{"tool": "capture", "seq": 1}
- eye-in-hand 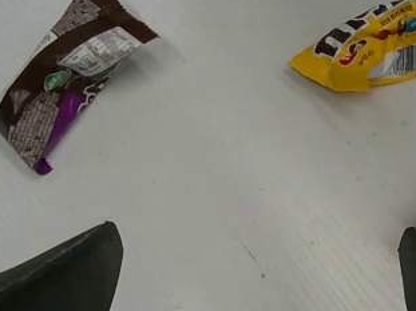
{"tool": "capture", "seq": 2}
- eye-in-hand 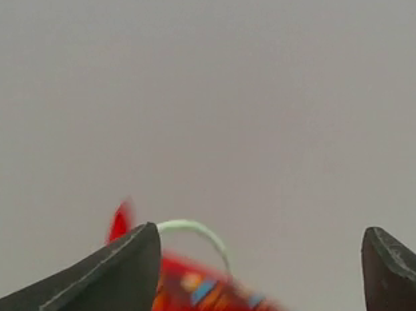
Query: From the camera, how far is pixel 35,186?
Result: 14.0 inches
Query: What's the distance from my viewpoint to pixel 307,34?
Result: 12.5 inches
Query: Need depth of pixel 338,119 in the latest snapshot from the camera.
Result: 13.4 inches
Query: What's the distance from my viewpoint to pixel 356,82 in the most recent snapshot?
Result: 12.9 inches
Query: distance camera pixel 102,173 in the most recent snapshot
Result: 13.8 inches
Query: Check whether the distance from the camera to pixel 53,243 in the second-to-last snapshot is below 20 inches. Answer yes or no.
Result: yes
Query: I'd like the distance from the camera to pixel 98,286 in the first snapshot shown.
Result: 5.4 inches
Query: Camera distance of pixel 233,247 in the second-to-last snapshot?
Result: 12.3 inches
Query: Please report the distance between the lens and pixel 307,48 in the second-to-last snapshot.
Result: 13.3 inches
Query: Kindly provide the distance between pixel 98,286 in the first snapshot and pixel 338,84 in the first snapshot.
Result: 8.7 inches
